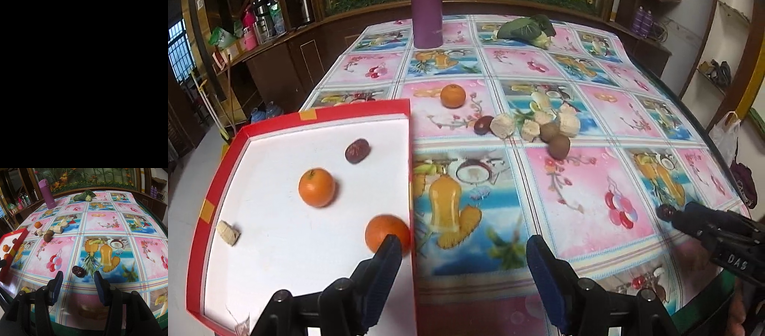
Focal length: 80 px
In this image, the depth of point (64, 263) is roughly 17.1 centimetres.
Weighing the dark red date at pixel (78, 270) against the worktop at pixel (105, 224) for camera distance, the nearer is the dark red date.
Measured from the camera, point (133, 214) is 26.8 centimetres away.
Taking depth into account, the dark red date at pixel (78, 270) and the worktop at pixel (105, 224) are 17.2 centimetres apart.
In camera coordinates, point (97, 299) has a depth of 11.4 centimetres.
